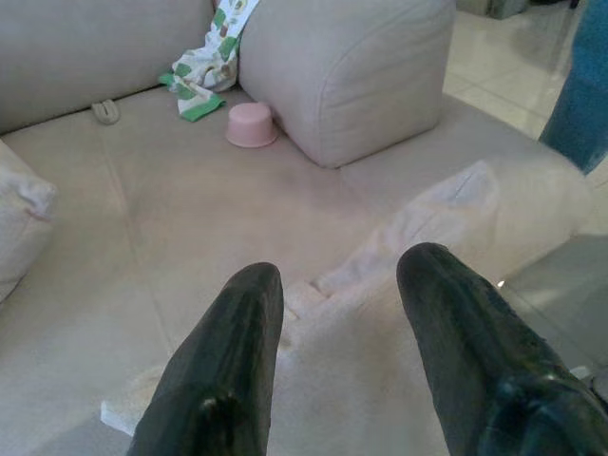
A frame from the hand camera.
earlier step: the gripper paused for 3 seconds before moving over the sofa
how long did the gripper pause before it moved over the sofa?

3 seconds

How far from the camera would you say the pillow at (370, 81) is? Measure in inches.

17.4

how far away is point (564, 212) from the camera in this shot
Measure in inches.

18.1

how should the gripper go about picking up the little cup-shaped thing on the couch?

close the fingers gently around its sides and lift straight up so it doesn't get squashed.

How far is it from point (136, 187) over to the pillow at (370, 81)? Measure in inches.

13.2

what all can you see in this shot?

a beige sofa with cushions, a small pink cup-like object, a patterned cloth, a pale fabric piece, a small grey item, something blue at the right edge, a tiled floor and two dark gripper fingers.

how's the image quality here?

it's a bit soft and grainy with fairly dim, even light, but the main things are still easy to make out.

